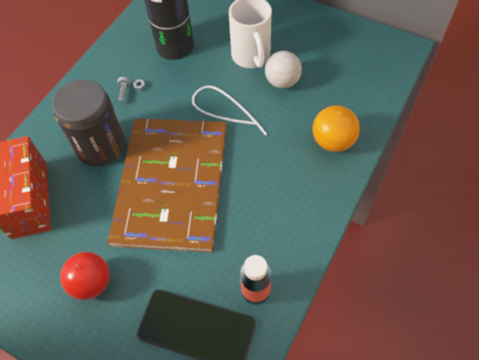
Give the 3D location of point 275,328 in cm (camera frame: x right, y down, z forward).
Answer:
(5.1, 21.3, 73.4)

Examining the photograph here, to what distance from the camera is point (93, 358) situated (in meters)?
0.721

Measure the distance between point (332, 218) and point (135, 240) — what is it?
31.4cm

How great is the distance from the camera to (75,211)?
84.0 centimetres

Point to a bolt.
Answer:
(123, 85)

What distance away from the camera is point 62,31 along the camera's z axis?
229.5cm

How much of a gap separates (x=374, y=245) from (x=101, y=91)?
1214 millimetres

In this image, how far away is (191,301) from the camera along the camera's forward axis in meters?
0.749

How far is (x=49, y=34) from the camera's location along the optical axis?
7.506ft

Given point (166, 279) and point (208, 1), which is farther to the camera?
point (208, 1)

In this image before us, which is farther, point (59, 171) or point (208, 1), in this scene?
point (208, 1)

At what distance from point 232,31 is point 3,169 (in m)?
0.456

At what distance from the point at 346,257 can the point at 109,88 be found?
1.058 meters

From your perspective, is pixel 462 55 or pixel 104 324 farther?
pixel 462 55

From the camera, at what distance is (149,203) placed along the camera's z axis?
828 millimetres

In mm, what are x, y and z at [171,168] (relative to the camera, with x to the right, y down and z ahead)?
(-114, -20, 860)

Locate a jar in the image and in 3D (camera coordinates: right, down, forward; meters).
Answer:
(89, 122), at (-0.230, -0.088, 0.779)

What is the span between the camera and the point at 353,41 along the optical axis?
100.7cm

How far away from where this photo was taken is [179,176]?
0.851 m
